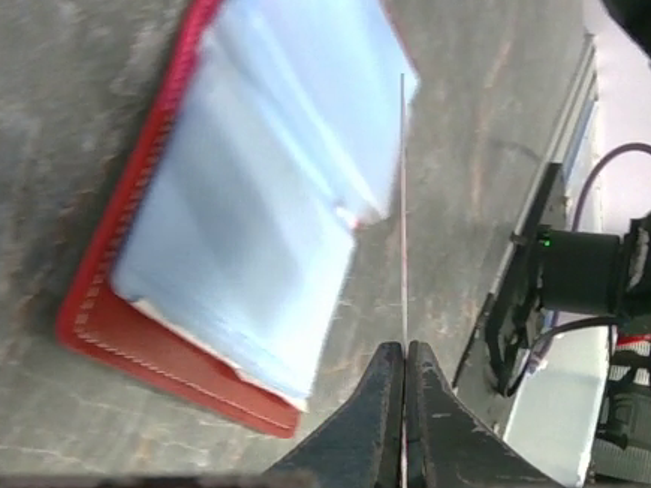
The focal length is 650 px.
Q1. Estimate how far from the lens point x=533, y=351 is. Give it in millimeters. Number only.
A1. 507

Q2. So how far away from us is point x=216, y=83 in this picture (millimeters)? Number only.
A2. 170

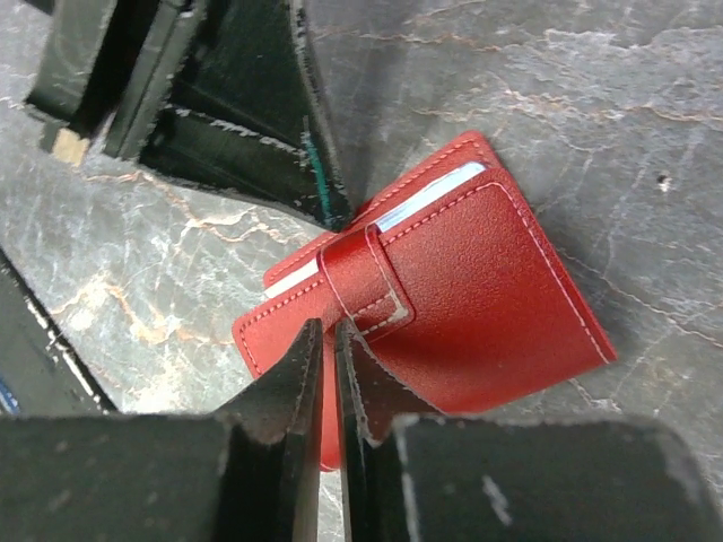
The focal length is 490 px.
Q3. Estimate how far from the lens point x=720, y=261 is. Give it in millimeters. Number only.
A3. 141

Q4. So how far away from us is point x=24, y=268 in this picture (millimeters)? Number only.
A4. 292

